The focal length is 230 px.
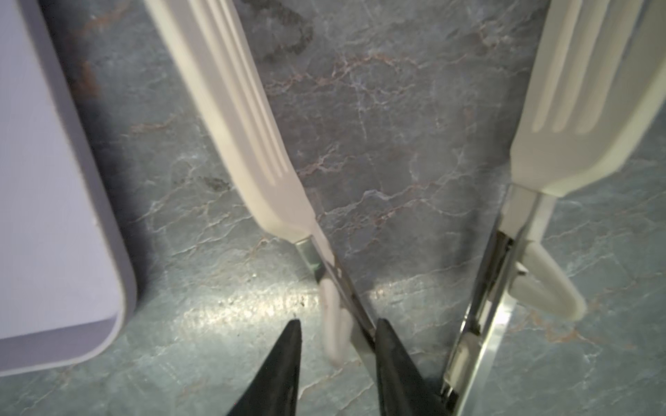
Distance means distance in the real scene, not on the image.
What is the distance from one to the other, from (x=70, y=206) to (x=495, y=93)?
0.621ft

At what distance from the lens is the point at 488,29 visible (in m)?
0.095

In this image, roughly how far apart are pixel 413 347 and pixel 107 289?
154 mm

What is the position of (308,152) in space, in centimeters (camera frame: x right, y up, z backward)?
(-1.2, 2.0, -10.3)

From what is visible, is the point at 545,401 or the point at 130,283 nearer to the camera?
the point at 130,283

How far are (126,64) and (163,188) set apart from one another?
1.90 inches

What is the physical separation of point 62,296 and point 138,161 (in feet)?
0.244

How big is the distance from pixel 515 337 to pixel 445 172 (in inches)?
3.70

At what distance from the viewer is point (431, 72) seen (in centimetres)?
9.8

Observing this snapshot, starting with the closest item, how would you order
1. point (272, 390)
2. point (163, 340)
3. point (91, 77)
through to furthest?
1. point (272, 390)
2. point (91, 77)
3. point (163, 340)

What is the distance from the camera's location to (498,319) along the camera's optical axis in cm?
10.3

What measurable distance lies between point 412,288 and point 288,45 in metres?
0.118

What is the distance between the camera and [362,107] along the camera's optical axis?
0.100m

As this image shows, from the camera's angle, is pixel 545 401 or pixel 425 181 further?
pixel 545 401

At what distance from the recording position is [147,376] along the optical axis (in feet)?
0.411

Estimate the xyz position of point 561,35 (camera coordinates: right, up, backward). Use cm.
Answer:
(8.6, 5.9, -8.8)

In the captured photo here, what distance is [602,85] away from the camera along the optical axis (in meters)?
0.072

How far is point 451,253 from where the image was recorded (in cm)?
11.4

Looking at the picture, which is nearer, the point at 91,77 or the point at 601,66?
the point at 601,66

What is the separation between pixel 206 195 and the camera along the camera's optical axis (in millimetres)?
106

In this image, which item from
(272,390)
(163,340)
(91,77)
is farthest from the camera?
(163,340)

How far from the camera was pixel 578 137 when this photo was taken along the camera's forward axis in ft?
0.248

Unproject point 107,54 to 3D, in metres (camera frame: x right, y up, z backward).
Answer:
(-0.092, 0.054, -0.093)
